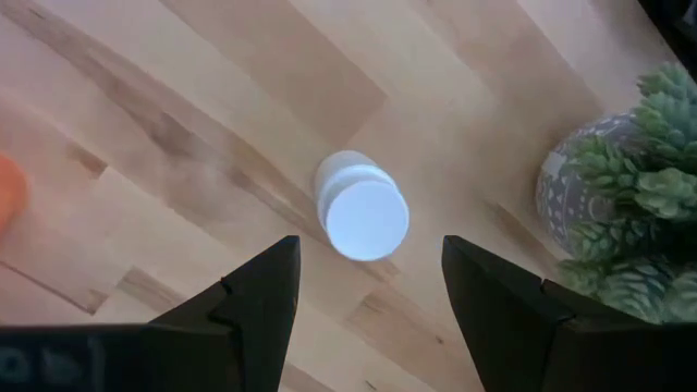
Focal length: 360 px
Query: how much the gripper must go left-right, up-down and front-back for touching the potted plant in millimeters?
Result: 105 mm right, 9 mm up and 40 mm forward from the fingertips.
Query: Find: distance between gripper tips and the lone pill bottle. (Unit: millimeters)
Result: About 42 mm from the lone pill bottle.
